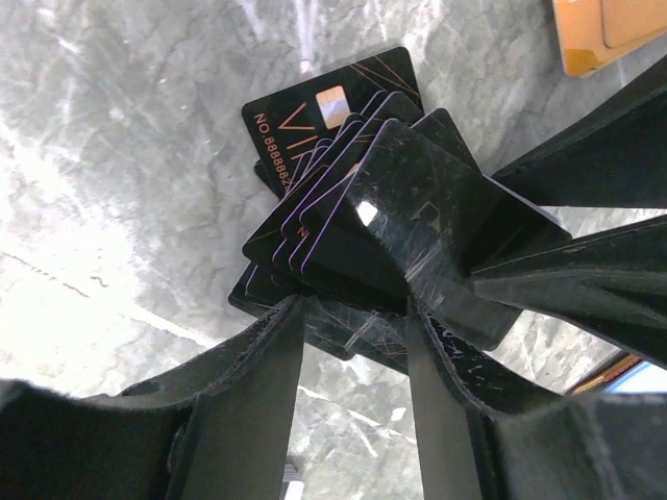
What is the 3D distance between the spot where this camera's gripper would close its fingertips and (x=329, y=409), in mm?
57

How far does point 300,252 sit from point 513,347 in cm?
11.7

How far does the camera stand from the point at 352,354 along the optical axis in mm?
160

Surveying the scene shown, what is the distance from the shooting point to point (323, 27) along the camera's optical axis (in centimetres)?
13.1

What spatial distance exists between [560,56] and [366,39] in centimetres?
7.3

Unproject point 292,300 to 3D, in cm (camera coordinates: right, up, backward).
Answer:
(-1.2, -1.5, -13.6)

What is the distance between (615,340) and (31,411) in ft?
0.455

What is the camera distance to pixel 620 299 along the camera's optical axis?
0.112 metres

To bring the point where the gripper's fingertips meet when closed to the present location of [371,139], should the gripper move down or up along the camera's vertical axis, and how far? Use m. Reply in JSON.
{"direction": "up", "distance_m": 0.051}

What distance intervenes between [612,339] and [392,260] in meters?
0.069

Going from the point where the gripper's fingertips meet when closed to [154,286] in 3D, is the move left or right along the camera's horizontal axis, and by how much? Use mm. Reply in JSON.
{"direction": "left", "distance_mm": 63}

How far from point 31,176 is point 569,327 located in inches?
8.38

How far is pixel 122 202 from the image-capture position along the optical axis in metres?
0.134

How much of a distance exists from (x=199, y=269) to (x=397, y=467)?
131 mm

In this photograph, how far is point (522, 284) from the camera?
127 mm

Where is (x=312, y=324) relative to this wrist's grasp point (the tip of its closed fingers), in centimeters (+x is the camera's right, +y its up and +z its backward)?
(-1.4, -0.7, -0.6)

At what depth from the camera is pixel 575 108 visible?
16.2 centimetres

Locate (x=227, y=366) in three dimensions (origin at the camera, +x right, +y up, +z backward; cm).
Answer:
(-2.0, -2.2, -8.8)

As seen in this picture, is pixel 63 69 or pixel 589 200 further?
pixel 589 200

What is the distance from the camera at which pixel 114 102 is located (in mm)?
125

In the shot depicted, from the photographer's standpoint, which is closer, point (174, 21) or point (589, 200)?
point (174, 21)

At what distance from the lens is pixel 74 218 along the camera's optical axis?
133mm

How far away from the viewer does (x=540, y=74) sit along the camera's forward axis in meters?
0.153

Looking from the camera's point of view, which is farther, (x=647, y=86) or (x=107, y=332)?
(x=107, y=332)

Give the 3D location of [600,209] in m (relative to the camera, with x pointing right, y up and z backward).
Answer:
(0.114, 0.017, -0.182)
